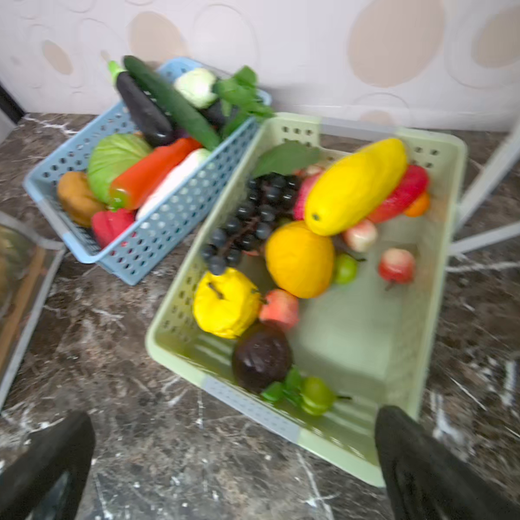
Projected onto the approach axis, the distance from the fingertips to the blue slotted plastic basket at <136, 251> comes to 249 mm.
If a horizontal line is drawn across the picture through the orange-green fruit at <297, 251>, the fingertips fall below it.
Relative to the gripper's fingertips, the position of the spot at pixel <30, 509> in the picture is lower.
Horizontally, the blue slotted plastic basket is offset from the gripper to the left.
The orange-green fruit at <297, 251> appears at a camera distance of 272 mm.
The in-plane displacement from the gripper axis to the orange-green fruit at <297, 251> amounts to 61 mm right and 31 mm down.
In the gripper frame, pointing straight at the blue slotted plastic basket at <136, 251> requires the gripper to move down.
